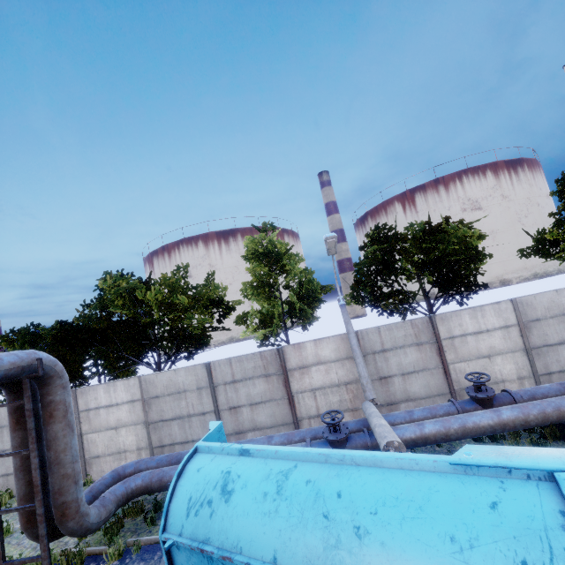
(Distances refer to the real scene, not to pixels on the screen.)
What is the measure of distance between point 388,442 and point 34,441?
7.55m

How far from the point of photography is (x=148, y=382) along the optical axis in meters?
11.2

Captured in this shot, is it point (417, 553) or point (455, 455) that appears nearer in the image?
point (417, 553)

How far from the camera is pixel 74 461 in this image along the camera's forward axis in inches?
258

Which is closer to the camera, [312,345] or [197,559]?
[197,559]

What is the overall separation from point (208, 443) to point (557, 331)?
40.1 feet

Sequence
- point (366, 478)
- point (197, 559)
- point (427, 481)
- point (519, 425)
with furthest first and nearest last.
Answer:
point (519, 425) → point (197, 559) → point (366, 478) → point (427, 481)

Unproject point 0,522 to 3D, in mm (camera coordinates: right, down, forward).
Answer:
(-5842, 4965, 5852)

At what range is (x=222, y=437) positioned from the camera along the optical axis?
6.27 meters

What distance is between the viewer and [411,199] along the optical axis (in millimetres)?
77000

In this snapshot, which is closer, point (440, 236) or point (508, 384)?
point (508, 384)

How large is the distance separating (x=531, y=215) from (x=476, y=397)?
281 feet

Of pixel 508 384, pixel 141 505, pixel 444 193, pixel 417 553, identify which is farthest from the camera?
pixel 444 193

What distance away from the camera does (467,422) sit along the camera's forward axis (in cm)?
739

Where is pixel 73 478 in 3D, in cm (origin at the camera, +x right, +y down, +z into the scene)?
(-477, 449, 645)

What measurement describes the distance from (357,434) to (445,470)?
4.80m

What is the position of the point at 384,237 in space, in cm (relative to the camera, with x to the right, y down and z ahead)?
(579, -258, 1605)

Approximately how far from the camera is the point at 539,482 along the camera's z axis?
2.94 meters

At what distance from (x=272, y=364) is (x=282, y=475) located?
21.8 feet

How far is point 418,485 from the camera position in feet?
10.9

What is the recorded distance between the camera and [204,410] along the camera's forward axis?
35.9ft

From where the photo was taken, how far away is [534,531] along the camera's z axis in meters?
2.60

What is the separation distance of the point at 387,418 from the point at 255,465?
17.9 ft
